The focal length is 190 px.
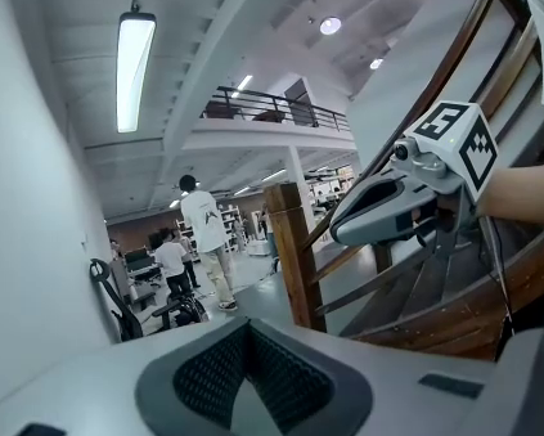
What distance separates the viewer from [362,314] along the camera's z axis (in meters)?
1.49

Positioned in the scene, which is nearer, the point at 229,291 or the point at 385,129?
the point at 385,129

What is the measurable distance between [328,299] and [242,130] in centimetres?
307.2

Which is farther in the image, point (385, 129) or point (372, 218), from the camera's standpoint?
point (385, 129)

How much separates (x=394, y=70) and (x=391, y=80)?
11.7 cm

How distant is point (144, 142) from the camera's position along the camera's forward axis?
7.968 ft

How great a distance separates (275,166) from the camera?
5283mm

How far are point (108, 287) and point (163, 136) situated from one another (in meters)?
2.26

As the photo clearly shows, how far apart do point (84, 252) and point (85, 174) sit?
142.0cm

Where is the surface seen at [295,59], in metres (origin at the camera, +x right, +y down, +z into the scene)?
(0.600, -3.489, 3.654)

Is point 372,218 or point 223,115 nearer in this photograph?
point 372,218

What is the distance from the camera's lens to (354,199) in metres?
0.22

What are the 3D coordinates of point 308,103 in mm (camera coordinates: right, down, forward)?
(988, -2970, 4677)

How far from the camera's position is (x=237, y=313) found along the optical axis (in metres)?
2.40

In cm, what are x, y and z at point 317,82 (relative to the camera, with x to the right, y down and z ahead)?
(127.6, -359.5, 462.2)

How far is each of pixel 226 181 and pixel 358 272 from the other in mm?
3993

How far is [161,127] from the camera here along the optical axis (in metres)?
2.30

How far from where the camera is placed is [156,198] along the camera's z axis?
15.907 feet

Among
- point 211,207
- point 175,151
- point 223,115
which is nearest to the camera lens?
point 211,207

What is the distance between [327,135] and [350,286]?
4150 mm

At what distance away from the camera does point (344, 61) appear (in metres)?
4.13

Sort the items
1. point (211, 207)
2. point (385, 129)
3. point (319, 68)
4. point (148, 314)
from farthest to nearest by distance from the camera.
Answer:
point (319, 68) > point (211, 207) > point (385, 129) > point (148, 314)

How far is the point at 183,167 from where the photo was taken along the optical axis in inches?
161.03
